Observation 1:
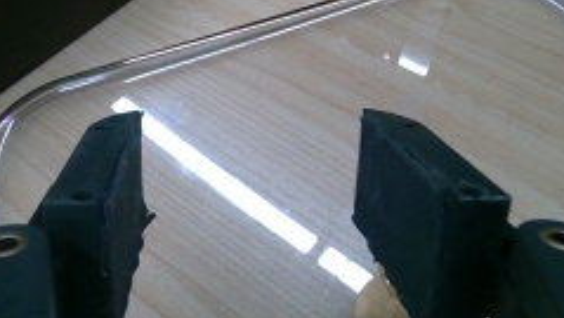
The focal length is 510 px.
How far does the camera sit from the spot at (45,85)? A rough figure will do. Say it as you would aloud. Eight inches.
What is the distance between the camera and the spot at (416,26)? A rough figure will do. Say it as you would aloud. Nine inches.
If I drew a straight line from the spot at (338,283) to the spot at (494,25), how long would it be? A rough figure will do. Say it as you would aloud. Five inches.
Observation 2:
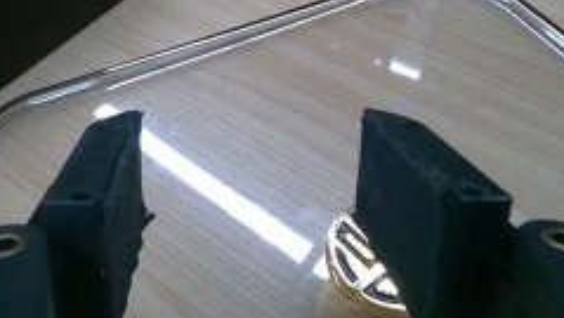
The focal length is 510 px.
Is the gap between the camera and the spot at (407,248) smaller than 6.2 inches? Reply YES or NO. YES.
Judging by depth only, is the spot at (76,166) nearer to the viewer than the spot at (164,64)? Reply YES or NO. YES.
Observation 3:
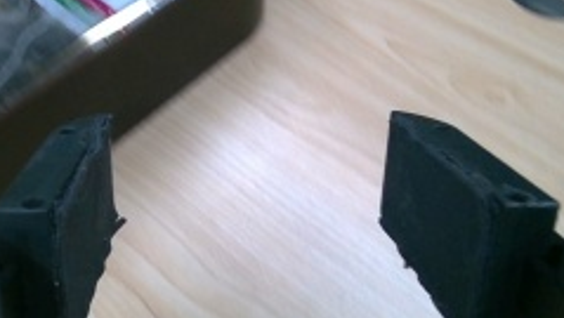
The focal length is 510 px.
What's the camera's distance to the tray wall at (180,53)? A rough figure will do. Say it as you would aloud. Nine inches.
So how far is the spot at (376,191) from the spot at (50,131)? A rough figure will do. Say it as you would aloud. Six inches.
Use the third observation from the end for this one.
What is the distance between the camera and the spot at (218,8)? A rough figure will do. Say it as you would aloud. Nine inches.
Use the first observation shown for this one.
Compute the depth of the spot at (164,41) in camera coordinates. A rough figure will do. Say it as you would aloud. Nine inches.
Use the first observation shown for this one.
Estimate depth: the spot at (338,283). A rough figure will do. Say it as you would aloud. Six inches.
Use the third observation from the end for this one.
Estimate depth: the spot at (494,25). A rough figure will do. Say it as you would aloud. Nine inches.
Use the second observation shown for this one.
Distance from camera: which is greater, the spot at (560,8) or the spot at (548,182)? The spot at (560,8).
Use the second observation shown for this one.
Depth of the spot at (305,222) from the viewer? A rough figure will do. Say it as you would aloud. Seven inches.
